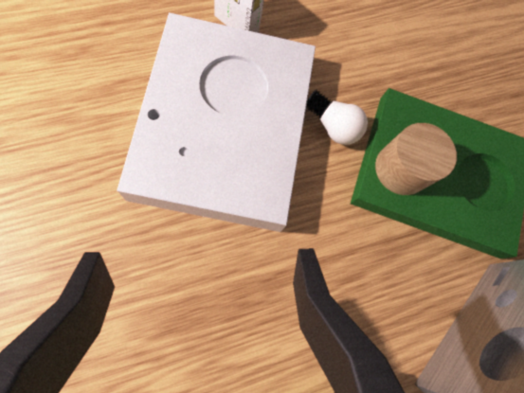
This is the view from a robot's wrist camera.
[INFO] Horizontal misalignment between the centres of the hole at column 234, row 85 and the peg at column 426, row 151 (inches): 6
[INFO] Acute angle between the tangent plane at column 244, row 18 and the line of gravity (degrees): 1
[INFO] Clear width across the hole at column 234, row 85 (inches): 2
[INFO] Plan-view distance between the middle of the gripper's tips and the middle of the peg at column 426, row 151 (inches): 7
